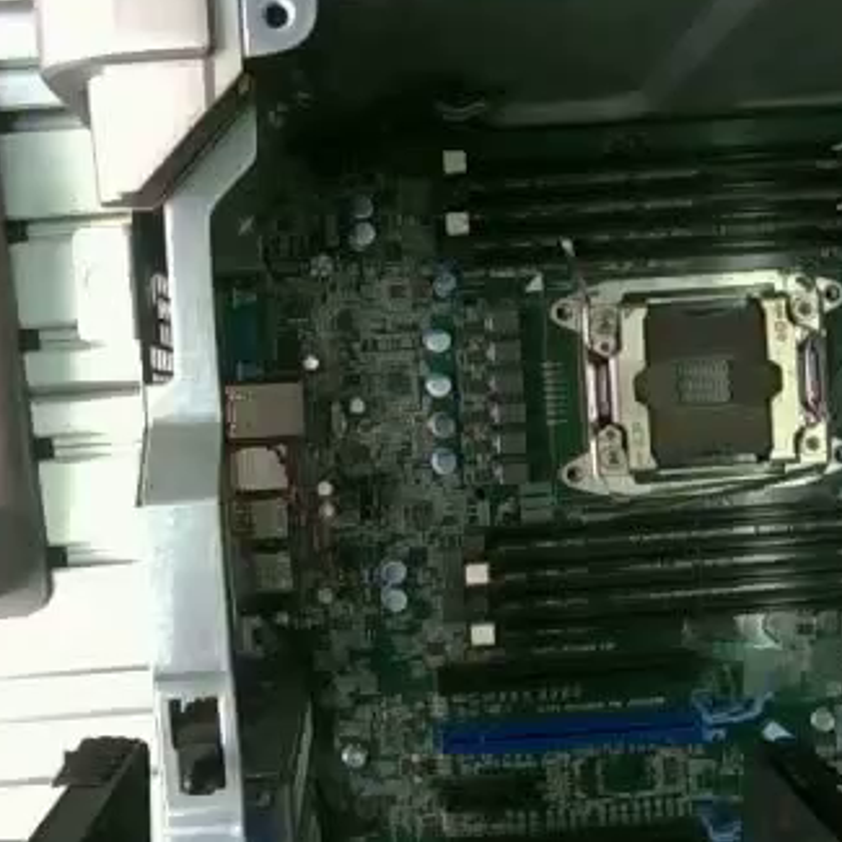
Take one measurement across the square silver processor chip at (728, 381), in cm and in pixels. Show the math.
Actual span ≈ 8.3 cm
Opposite edges: (583, 391), (821, 376)
Span in the image = √((821 − 583)² + (391 − 376)²) = 238 px
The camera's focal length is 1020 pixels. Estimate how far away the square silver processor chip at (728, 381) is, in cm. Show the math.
Depth = focal length × actual span / span in the image = 1020 × 8.3 / 238 = 35.6 cm
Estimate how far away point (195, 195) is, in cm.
21.9
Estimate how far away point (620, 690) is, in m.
0.359
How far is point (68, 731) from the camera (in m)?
0.368
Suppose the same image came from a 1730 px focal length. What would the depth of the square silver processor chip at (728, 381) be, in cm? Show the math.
Depth = focal length × actual span / span in the image = 1730 × 8.3 / 238 = 60.3 cm
